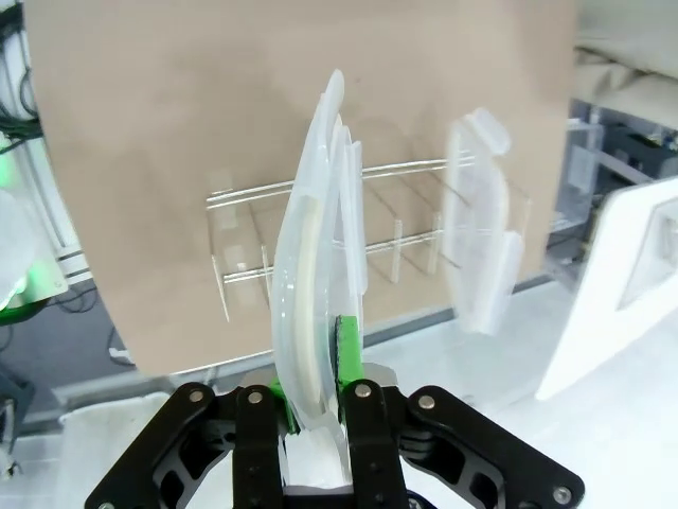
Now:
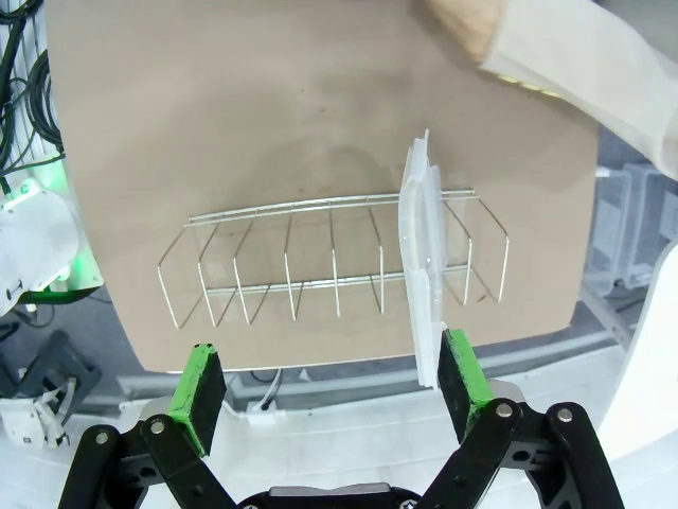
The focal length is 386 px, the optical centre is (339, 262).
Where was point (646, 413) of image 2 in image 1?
[595, 340]
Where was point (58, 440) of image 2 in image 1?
[10, 471]
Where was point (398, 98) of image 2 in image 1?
[424, 72]
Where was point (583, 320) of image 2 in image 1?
hidden
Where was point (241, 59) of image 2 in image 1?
[276, 24]
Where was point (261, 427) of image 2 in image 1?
hidden
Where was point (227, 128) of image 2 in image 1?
[256, 98]
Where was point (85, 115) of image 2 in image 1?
[73, 84]
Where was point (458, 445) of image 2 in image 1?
hidden
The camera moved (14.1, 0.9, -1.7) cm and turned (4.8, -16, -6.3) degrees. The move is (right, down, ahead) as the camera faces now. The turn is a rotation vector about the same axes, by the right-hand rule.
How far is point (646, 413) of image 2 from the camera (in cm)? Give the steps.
Match in image 1: (595, 340)
Lens distortion: too large to triangulate
Estimated depth ≈ 59.7 cm
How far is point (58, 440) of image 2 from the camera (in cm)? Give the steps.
Match in image 1: (10, 471)
Lens distortion: too large to triangulate
Estimated depth ≈ 124.2 cm
